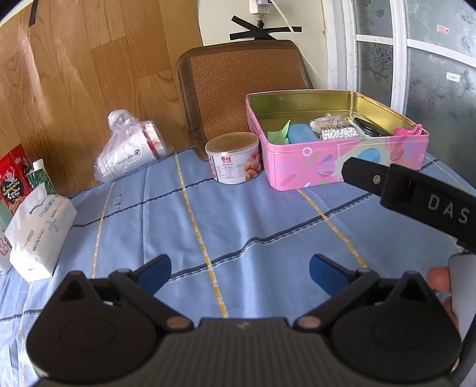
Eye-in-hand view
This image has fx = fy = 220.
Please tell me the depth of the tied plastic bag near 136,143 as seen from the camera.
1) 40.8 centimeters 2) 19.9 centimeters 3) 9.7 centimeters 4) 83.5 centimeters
1) 40.8 centimeters
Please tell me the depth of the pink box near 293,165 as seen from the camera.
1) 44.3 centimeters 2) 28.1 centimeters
2) 28.1 centimeters
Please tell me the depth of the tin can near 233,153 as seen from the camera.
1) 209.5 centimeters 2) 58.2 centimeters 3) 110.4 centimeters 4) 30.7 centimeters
4) 30.7 centimeters
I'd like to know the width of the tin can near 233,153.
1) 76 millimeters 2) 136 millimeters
1) 76 millimeters
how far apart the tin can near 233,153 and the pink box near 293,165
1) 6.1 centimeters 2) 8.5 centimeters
2) 8.5 centimeters
